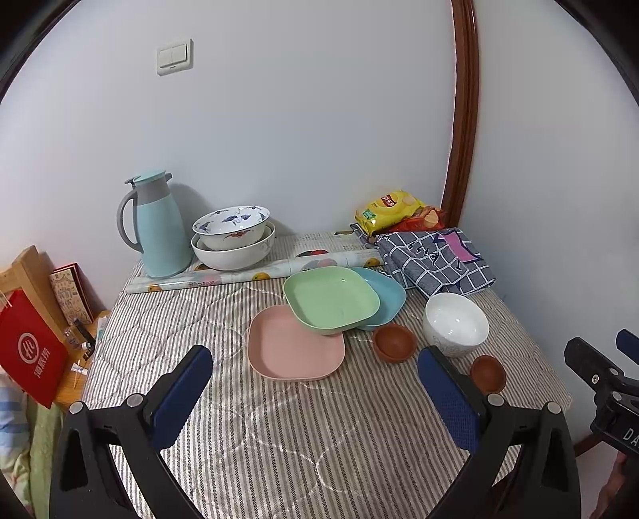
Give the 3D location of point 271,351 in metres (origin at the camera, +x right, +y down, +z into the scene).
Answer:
(-0.068, 0.114, 0.366)

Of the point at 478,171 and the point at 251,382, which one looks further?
the point at 478,171

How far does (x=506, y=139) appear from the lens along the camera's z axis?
436 millimetres

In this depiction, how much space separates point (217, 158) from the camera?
1.686 ft

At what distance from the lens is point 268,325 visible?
1.308 feet

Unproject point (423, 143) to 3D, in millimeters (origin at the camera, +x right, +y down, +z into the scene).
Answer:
(323, -399, 604)

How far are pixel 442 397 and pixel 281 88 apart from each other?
63.1cm

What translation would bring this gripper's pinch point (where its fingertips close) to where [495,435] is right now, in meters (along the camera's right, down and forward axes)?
(0.054, 0.012, -0.084)

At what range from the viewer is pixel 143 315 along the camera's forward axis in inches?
16.10

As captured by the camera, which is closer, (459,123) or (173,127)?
(173,127)

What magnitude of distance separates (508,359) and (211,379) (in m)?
0.514

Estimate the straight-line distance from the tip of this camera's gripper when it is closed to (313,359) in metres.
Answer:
0.238

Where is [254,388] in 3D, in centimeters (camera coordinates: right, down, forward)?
(-8.7, 15.7, 31.7)

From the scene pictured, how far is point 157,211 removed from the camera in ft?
1.404

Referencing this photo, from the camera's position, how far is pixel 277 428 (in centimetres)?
26.9

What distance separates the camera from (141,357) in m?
0.332

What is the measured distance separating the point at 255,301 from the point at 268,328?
8.3 cm

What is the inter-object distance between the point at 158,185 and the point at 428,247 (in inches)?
24.20

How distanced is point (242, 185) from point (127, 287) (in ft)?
1.247

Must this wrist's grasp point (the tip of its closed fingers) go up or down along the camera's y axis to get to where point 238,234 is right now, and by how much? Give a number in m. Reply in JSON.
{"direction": "up", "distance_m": 0.119}

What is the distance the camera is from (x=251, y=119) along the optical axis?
1.575 feet

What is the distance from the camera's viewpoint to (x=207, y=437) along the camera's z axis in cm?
24.7

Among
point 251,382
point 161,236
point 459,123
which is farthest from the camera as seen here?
point 459,123

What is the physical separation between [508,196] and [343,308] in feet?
1.848

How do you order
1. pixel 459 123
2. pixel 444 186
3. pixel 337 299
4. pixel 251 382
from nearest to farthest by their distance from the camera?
1. pixel 251 382
2. pixel 337 299
3. pixel 459 123
4. pixel 444 186

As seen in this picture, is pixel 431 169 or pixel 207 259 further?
pixel 431 169

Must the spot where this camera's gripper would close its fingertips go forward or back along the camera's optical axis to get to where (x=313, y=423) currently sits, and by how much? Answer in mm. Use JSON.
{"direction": "forward", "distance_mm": 147}
